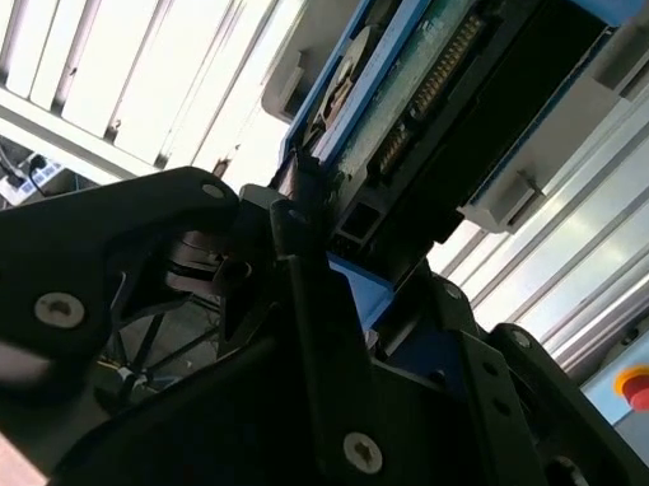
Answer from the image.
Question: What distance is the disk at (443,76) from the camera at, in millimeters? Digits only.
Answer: 104

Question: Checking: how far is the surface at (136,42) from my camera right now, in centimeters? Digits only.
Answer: 32.8

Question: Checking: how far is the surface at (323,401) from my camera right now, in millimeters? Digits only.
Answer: 70

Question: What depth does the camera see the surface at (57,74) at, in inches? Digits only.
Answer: 13.4

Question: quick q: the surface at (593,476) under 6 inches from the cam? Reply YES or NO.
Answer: YES

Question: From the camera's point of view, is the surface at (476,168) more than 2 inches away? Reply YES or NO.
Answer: YES

